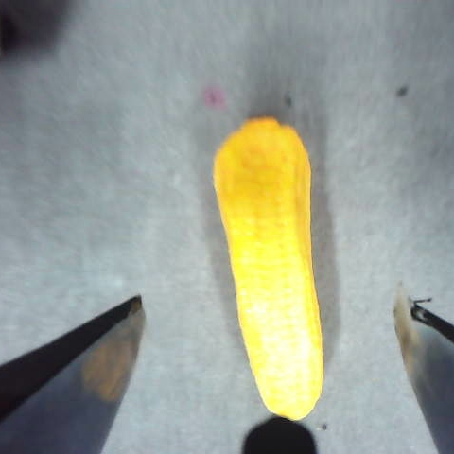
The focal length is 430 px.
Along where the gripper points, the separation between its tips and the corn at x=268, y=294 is 4 cm.
